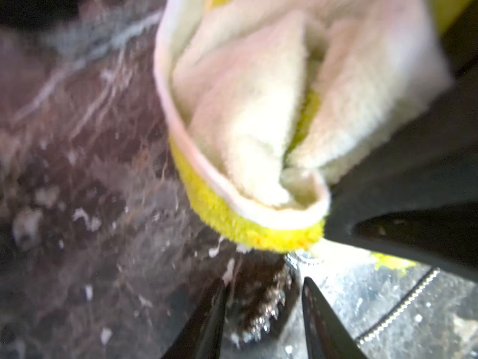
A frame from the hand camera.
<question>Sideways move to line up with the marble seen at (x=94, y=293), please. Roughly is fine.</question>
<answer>Left: 8 centimeters</answer>
